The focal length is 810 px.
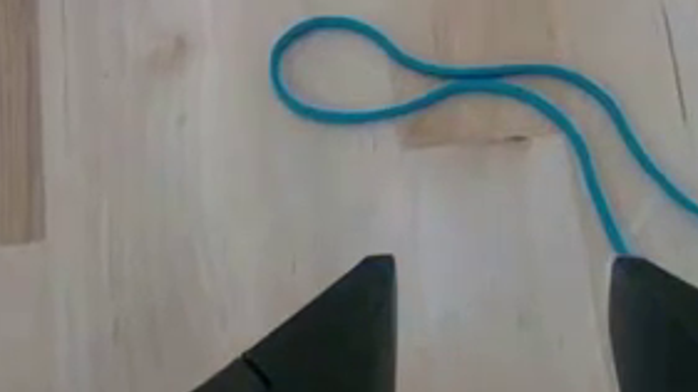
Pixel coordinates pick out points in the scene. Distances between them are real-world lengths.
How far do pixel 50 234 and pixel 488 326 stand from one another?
0.352 feet

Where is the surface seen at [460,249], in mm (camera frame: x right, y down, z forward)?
(28, 13, 201)

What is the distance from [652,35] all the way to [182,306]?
0.14 meters

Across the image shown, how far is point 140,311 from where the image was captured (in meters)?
0.20

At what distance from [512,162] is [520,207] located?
0.039 feet

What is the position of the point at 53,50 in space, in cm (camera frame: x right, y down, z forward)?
(-7.4, -3.7, 20.9)

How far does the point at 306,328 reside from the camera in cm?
8.3

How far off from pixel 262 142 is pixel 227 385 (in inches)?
5.41

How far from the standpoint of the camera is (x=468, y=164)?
0.20m

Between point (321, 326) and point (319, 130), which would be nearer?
point (321, 326)

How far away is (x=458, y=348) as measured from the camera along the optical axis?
0.644 feet

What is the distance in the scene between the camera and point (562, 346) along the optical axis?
0.20 meters

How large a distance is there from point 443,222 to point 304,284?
0.04 m

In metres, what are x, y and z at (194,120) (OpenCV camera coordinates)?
(-0.038, -0.019, 0.206)

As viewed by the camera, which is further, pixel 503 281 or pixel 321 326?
pixel 503 281

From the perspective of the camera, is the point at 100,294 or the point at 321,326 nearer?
the point at 321,326

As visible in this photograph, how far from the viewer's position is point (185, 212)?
202mm

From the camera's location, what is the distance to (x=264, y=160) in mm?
204

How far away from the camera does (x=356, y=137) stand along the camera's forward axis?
0.20 m

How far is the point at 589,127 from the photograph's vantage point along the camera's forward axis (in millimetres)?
207

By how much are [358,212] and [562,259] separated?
0.173ft
